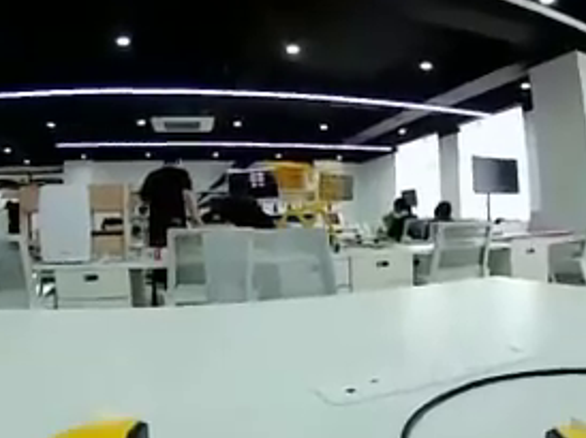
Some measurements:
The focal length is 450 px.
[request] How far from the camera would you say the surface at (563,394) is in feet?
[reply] about 1.1 ft
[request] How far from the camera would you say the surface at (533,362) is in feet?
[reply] about 1.5 ft
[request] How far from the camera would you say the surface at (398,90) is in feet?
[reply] about 18.1 ft
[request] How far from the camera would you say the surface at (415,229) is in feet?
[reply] about 15.7 ft
